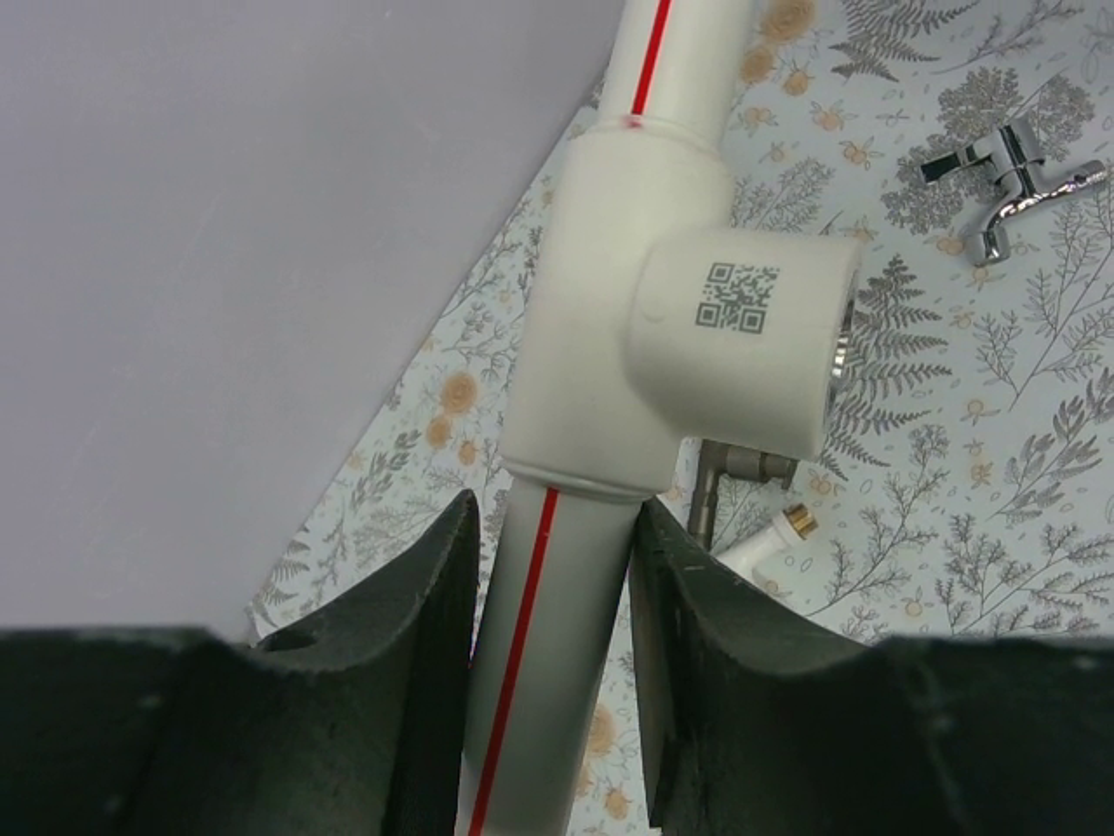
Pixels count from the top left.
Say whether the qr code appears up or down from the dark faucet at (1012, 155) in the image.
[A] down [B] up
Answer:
A
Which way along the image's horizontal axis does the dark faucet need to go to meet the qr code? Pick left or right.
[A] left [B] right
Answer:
A
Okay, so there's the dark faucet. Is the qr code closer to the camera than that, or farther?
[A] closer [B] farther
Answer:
A
